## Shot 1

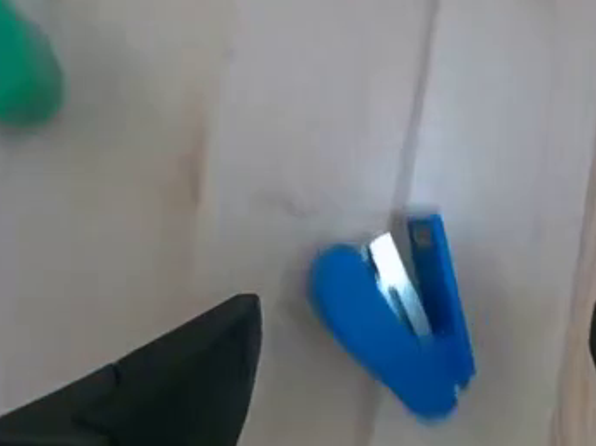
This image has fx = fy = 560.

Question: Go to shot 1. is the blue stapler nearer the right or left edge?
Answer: right

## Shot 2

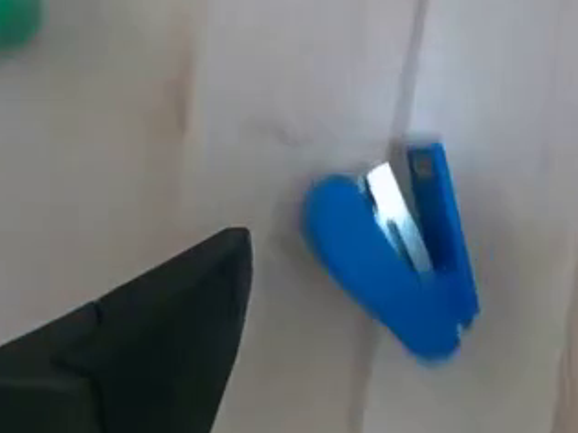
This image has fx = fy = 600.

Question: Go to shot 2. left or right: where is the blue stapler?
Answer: right

